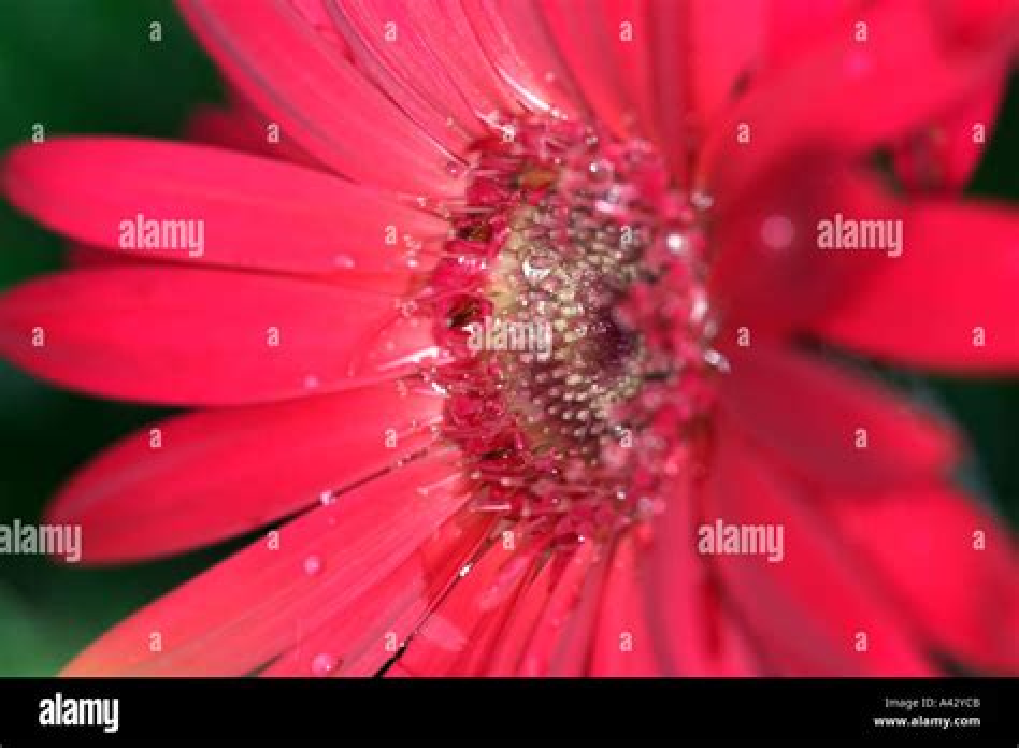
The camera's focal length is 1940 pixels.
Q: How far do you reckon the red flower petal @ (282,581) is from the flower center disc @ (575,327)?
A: My estimate is 2.7 cm.
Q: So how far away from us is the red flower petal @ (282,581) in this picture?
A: The red flower petal @ (282,581) sits about 13.3 cm away.
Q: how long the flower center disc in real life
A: 2.9 cm or so.
